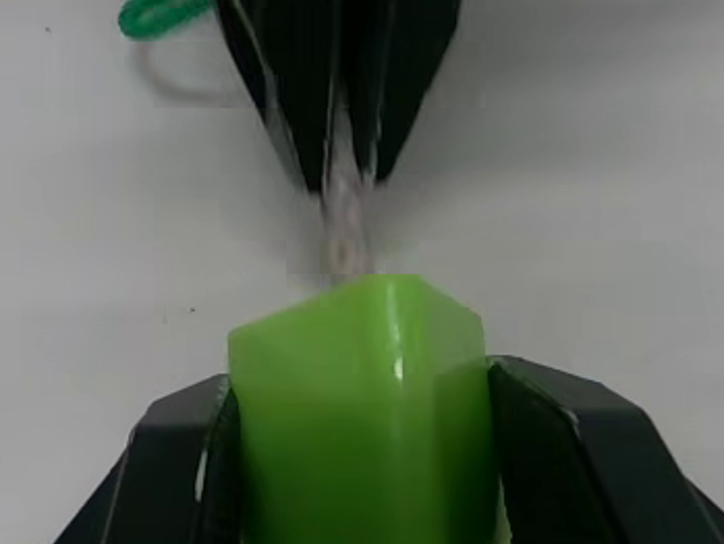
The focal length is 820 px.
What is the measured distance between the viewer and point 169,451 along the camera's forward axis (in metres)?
0.07

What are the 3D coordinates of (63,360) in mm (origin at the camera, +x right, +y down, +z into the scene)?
(-38, 11, 100)

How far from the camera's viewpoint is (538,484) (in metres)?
0.08

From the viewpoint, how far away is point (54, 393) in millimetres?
98

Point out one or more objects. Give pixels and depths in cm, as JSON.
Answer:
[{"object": "light green block", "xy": [357, 424], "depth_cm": 8.0}]

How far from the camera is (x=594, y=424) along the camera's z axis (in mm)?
75

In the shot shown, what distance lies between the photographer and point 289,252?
0.11 m

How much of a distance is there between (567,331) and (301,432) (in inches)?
1.63

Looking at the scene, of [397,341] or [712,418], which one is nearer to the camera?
[397,341]

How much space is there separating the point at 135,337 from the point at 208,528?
0.04m

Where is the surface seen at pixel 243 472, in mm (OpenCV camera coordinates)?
(-13, 22, 87)

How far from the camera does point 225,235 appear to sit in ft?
0.36

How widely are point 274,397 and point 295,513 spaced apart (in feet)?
0.04

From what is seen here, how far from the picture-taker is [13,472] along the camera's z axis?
0.09 meters

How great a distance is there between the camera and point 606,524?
6.5 centimetres

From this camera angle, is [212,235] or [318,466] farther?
[212,235]
